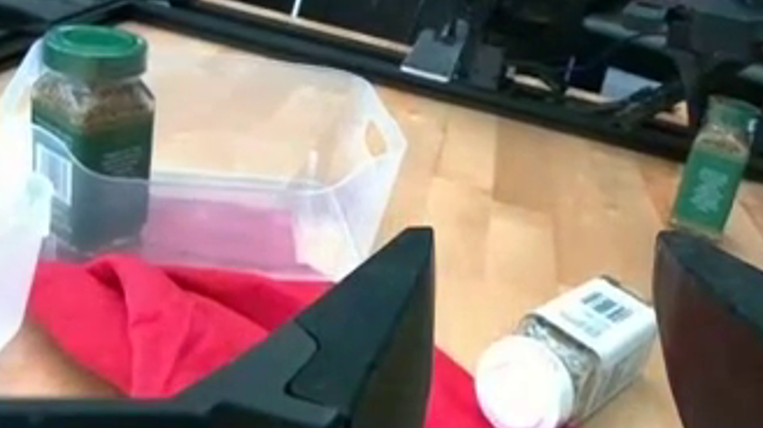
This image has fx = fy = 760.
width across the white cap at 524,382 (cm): 4.6
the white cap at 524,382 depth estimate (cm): 33.3
